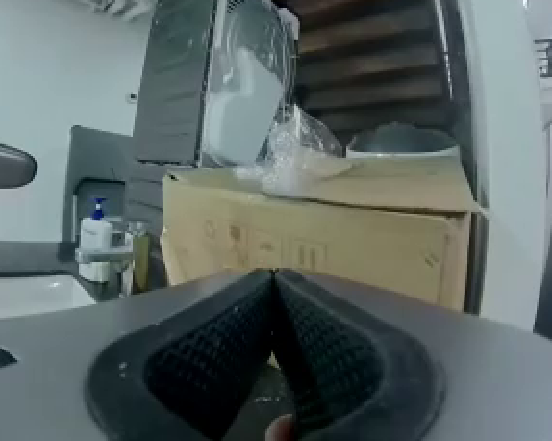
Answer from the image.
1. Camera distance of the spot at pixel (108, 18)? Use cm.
Around 203.3 cm.
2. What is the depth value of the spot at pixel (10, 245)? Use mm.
Looks like 722 mm.
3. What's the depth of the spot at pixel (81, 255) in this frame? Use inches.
Depth: 19.6 in.
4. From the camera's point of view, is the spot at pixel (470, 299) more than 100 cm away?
no
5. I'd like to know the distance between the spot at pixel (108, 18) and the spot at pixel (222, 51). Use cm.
I get 215.9 cm.
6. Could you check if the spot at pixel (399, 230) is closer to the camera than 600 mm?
yes
